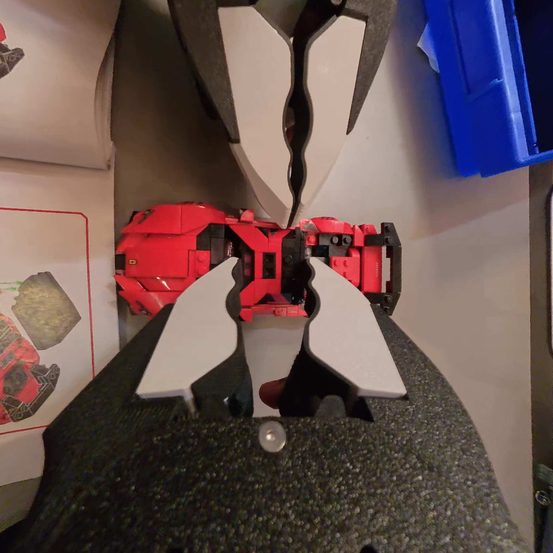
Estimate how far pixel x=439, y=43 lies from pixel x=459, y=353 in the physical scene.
290mm
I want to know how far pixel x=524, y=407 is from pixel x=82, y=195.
479mm
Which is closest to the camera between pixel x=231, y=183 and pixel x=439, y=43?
Pixel x=231, y=183
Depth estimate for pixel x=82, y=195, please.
135mm
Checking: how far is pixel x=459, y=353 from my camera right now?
243mm
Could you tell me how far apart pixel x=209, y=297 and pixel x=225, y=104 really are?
78mm
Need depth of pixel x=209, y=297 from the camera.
96mm
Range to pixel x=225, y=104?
93mm
